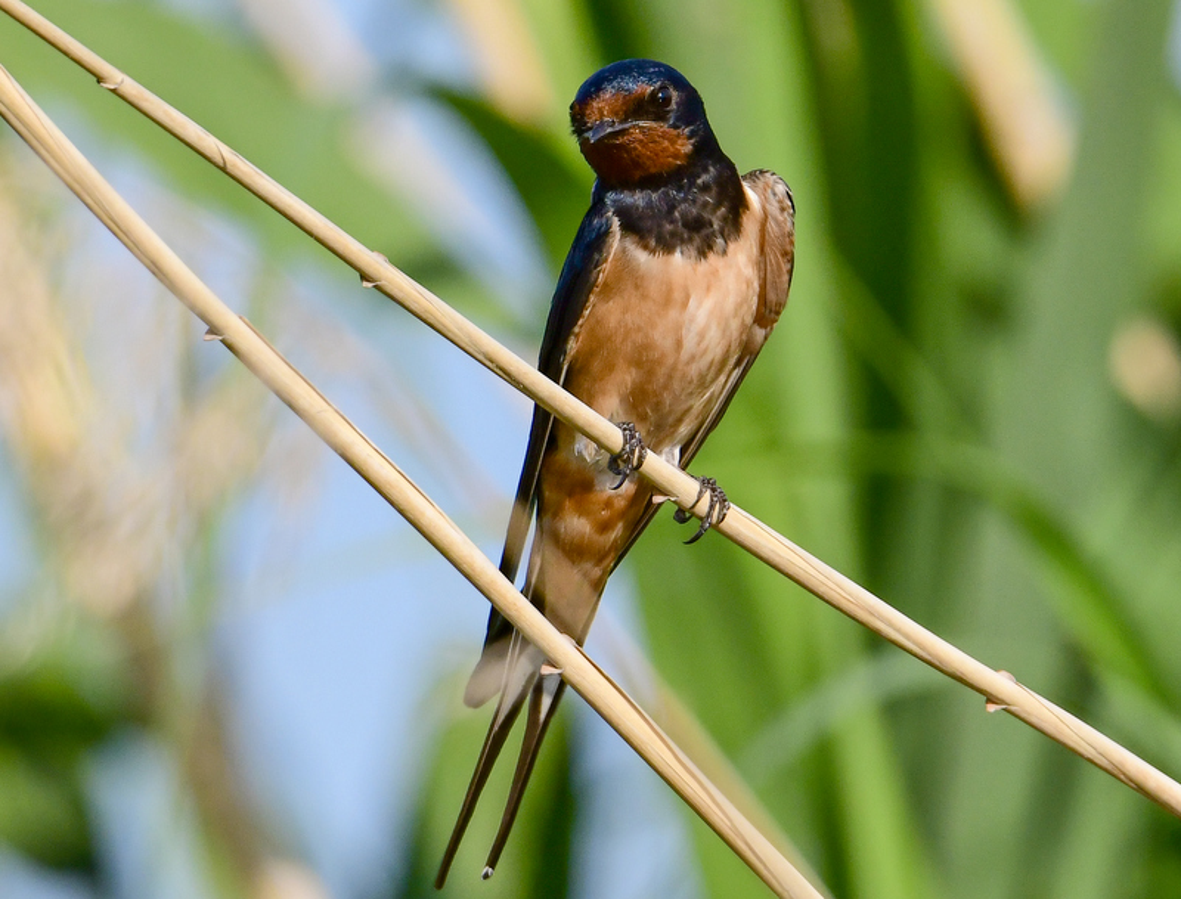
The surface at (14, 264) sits 43 centimetres from the camera.
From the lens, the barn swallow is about 42 centimetres away.
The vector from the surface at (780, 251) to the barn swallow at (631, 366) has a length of 4 centimetres.
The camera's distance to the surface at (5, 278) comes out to 43 centimetres.
